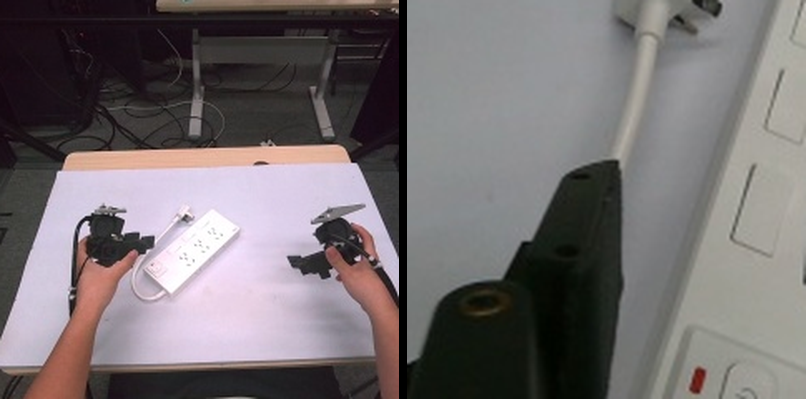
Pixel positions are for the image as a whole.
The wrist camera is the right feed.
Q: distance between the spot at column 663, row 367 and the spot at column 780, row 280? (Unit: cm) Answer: 4.4 centimeters
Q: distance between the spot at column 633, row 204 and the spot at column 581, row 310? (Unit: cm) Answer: 12.6 centimeters
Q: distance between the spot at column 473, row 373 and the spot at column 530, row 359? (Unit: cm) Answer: 0.6 centimeters
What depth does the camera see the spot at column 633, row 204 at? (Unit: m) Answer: 0.203 meters
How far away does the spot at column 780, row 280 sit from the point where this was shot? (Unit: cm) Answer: 17.0 centimeters
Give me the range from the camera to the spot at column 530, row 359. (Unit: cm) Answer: 6.6 centimeters
